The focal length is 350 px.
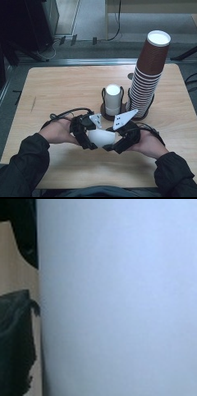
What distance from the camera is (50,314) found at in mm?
88

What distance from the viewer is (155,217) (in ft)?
0.227

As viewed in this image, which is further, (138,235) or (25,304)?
(25,304)

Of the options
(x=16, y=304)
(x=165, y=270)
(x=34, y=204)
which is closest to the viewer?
(x=165, y=270)

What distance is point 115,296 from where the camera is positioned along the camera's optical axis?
2.63 inches

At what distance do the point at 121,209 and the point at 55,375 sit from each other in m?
0.042

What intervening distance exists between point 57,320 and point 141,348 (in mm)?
29

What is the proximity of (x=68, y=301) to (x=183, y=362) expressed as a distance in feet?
0.099

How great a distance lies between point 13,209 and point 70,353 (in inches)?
2.04

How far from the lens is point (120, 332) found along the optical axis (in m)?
0.065

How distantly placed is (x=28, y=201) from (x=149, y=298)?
5.9 centimetres

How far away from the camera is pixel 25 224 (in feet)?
0.364

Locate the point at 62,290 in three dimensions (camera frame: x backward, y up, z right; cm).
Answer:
(-8.7, 0.2, -0.9)

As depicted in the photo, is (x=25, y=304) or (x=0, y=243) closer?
(x=25, y=304)

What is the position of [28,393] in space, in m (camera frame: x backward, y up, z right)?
(-0.175, -0.047, -0.034)

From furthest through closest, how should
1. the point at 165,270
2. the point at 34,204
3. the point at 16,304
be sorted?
1. the point at 34,204
2. the point at 16,304
3. the point at 165,270

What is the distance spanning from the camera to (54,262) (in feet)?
0.297

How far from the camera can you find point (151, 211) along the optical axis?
0.070 m

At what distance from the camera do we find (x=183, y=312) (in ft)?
0.213

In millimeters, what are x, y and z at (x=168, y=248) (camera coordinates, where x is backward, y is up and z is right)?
(-68, 10, 14)

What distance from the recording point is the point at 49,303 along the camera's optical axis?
0.272 feet

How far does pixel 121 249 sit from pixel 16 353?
0.036m

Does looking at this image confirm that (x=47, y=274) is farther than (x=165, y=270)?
Yes
